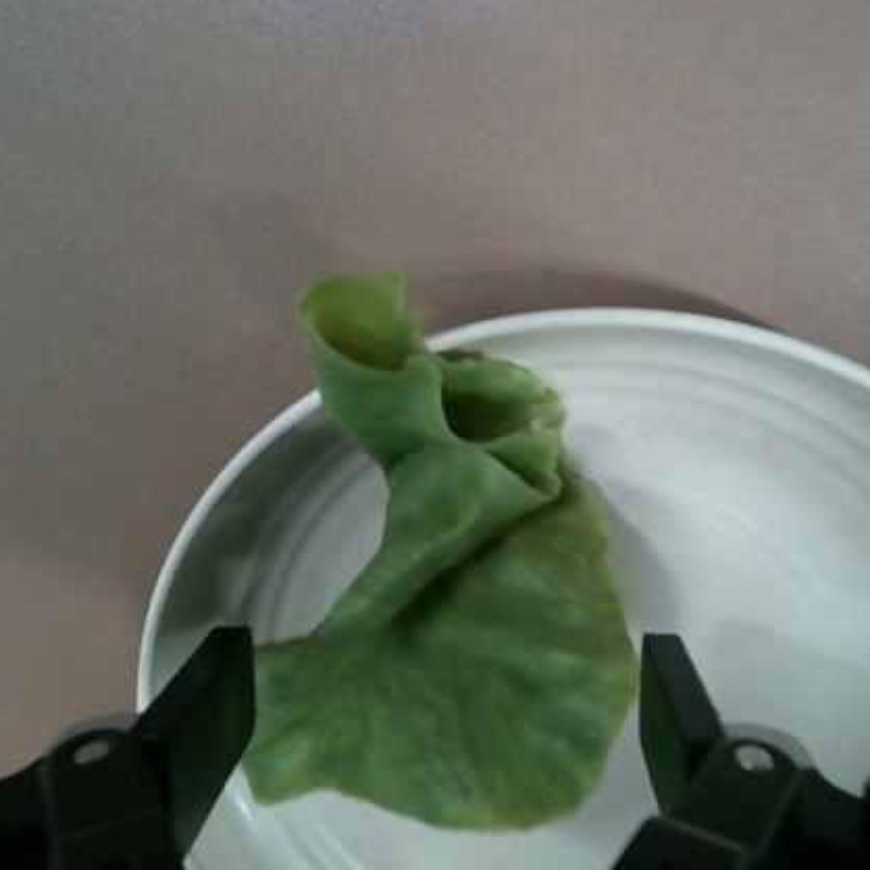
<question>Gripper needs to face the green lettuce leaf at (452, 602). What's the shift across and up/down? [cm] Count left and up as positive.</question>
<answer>(-0.1, 1.7)</answer>
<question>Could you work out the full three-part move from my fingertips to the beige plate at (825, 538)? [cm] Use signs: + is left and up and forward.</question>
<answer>(-7.6, 3.1, -0.1)</answer>
